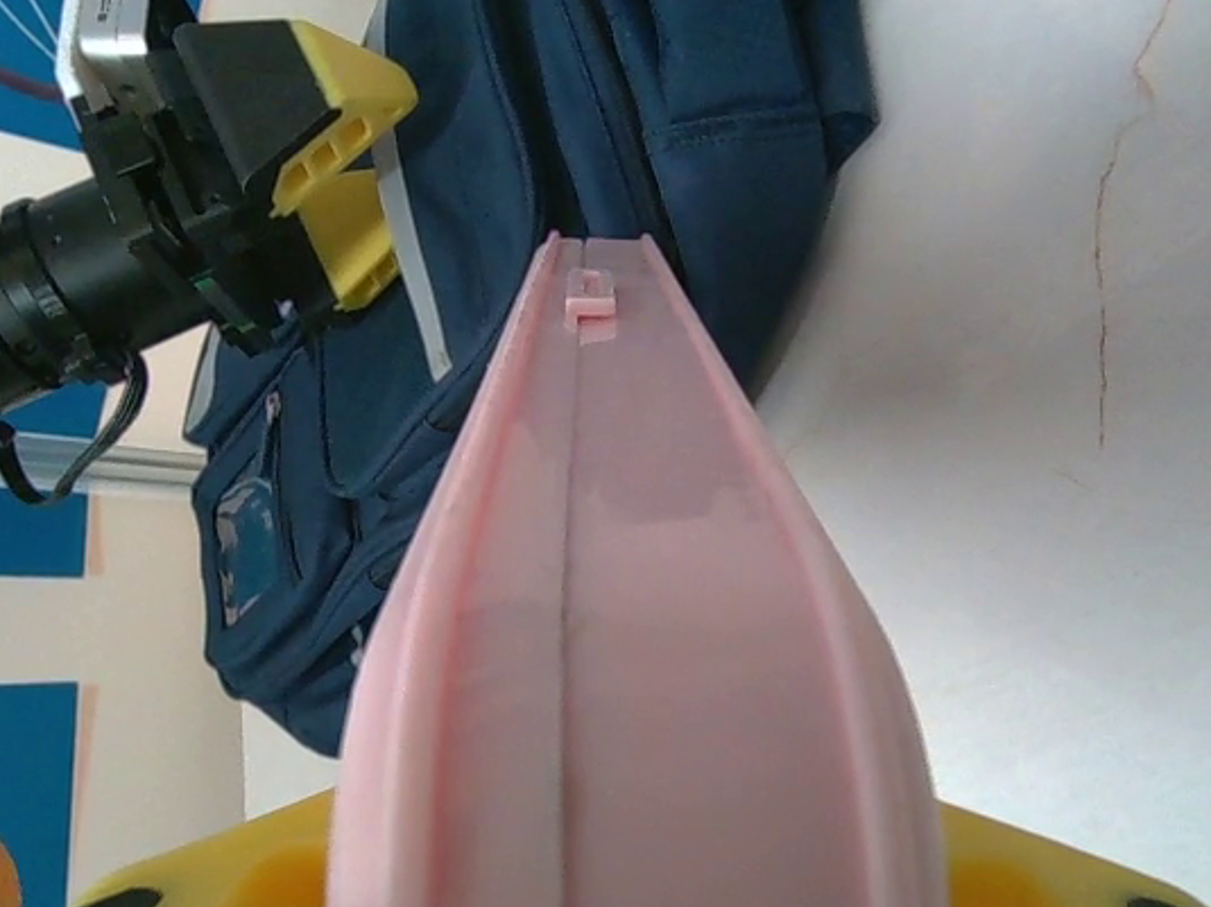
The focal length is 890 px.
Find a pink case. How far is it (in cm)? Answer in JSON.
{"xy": [637, 797], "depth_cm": 5.4}
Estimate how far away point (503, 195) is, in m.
0.268
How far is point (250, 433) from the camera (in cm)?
45.8
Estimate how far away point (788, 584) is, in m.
0.067
